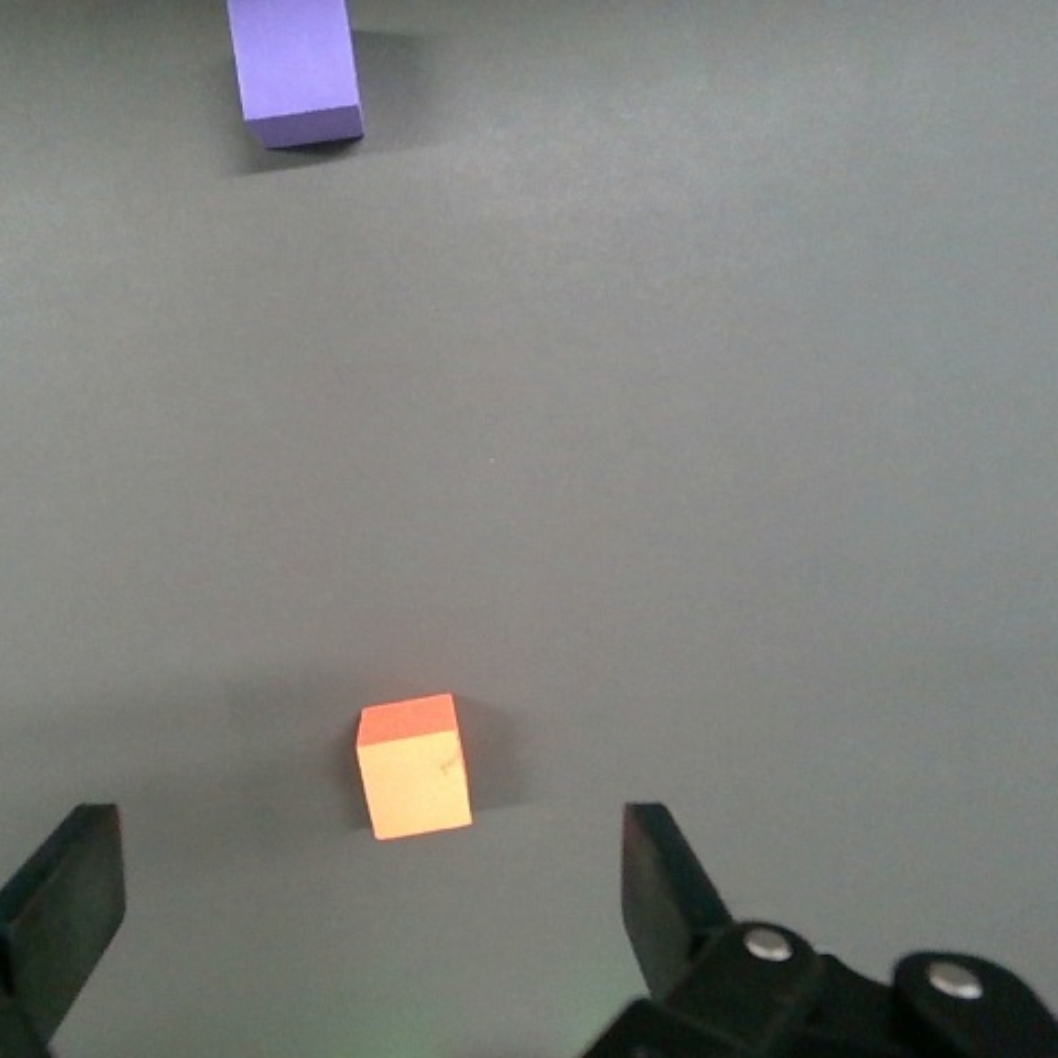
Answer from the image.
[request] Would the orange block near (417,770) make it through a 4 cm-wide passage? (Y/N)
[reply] N
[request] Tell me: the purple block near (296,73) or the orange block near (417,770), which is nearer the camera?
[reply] the purple block
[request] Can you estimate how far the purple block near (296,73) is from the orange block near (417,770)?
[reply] 39.5 cm
